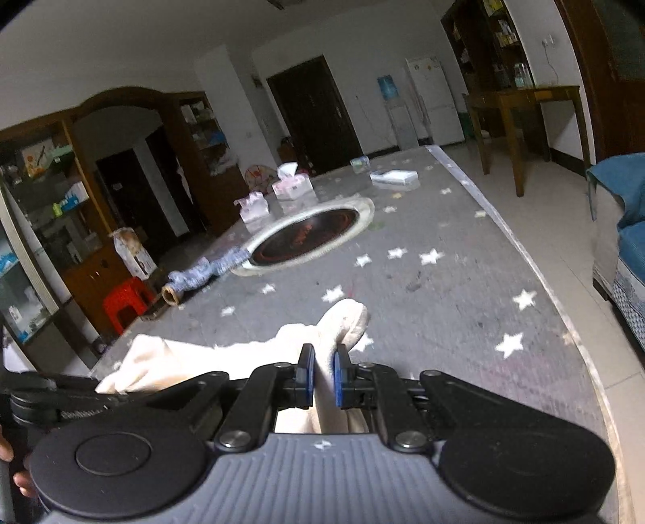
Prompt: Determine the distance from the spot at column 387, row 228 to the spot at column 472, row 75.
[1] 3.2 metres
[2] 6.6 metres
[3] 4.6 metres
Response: [3] 4.6 metres

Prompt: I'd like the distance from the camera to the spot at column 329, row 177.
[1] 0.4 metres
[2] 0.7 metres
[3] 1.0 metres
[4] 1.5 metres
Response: [3] 1.0 metres

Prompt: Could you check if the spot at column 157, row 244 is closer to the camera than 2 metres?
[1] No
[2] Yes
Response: [1] No

